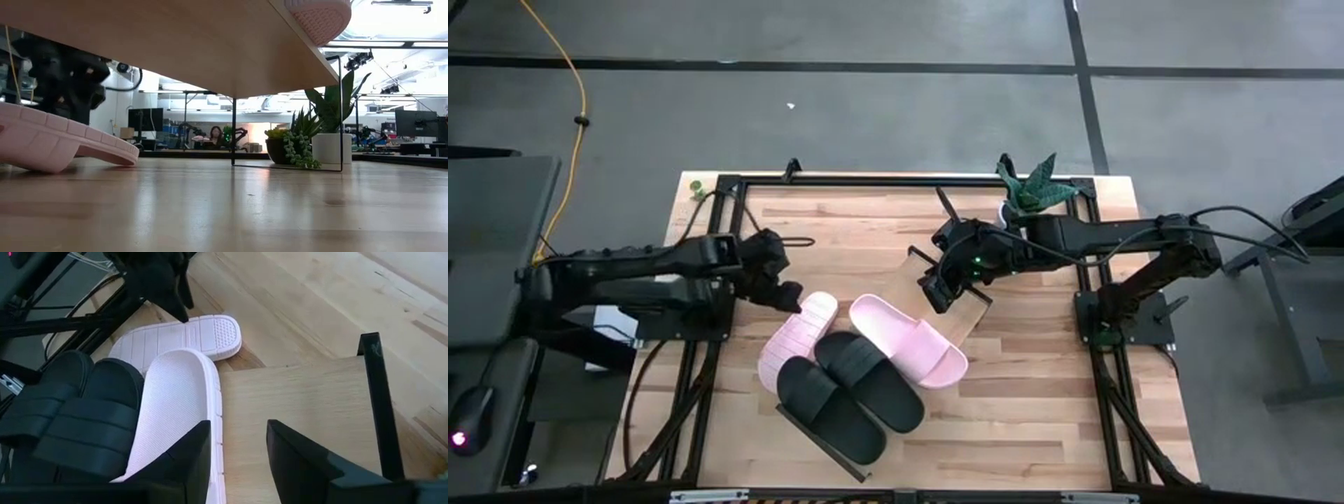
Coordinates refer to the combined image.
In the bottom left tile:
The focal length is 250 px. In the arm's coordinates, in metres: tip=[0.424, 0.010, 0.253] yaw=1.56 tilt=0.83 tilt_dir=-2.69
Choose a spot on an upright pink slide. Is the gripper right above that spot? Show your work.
Upright pink slide: at (182, 394)
Going straight down, the gripper lands at: (313, 464)
Gap right in the image ≈ -0.087 m
Gap up in the image ≈ 0.053 m
Image right, in the arm's axes = (cos(yaw), sin(yaw)) = (cos(1.56), sin(1.56)) = (0.011, 1.000)
Image up, in the arm's axes = (-sin(yaw), cos(yaw)) = (-1.000, 0.011)
Move = gap right · image right + gap up · image up = -0.087 · (0.011, 1.000) + 0.053 · (-1.000, 0.011) = (-0.054, -0.086) m
New position = tip + move = (0.424, 0.010) + (-0.054, -0.086) = (0.370, -0.076) m
Length of the move = √((-0.054)² + (-0.086)²) = 0.102 m
Lined up (within 0.02 m)? 0.102 ≥ 0.02, so no
